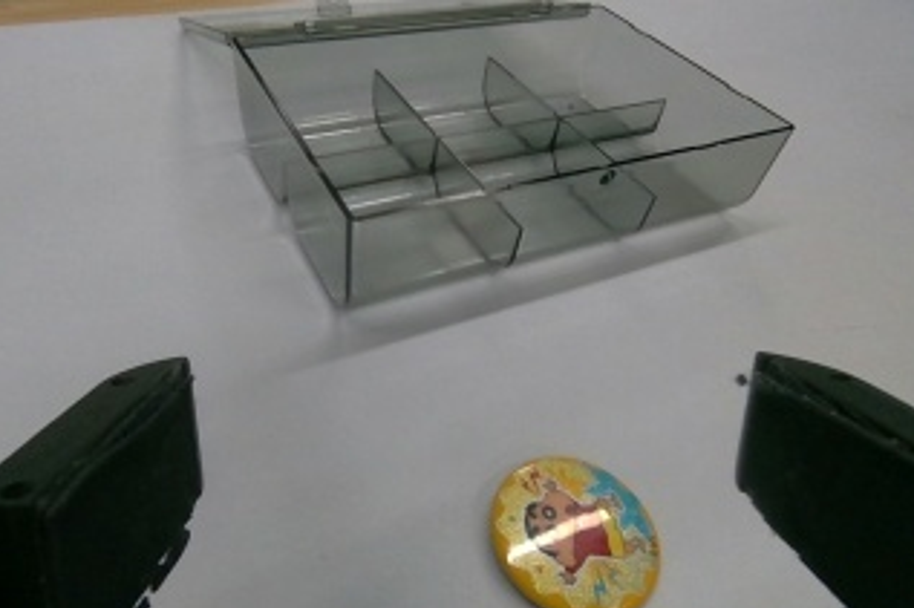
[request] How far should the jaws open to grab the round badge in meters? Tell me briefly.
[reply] Close to 0.045m.
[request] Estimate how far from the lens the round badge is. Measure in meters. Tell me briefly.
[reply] Roughly 0.158m.
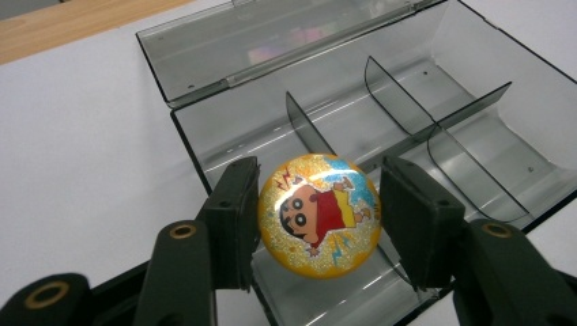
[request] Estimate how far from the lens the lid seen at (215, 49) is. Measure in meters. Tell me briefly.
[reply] Roughly 0.220m.
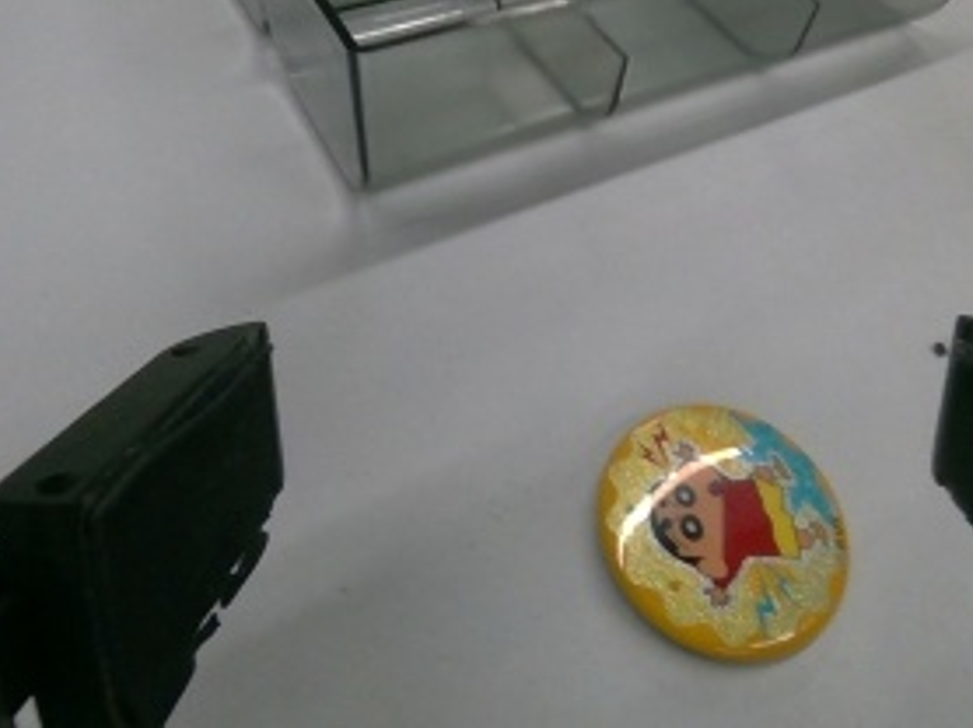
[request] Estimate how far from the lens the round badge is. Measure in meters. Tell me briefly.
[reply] Roughly 0.130m.
